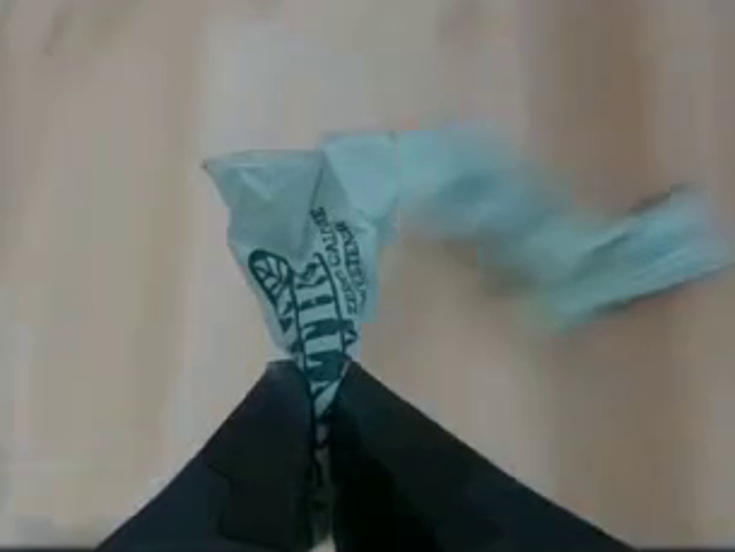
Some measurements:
Input: Pick the farther one: pixel column 504, row 439 or the sachet at column 314, row 256.
Output: pixel column 504, row 439
Input: Find the distance between pixel column 704, row 165 and the camera.
Output: roughly 22 centimetres
Input: Checking: how far is pixel column 608, row 49 from my camera right now?
Output: roughly 23 centimetres
Input: which of pixel column 572, row 10 and pixel column 328, row 384 does the camera see from farther away
Output: pixel column 572, row 10
Input: is the camera less than 50 centimetres away from pixel column 565, row 189
Write 1 for yes and 0 for no.
Output: 1
Input: If I'm looking through this camera, how far away is pixel column 372, row 464?
Output: roughly 8 centimetres
Input: How far is the sachet at column 314, row 256 to pixel column 704, row 165?
Output: roughly 15 centimetres
Input: Now find how far pixel column 504, row 439 is from pixel column 372, row 464.
Output: roughly 12 centimetres
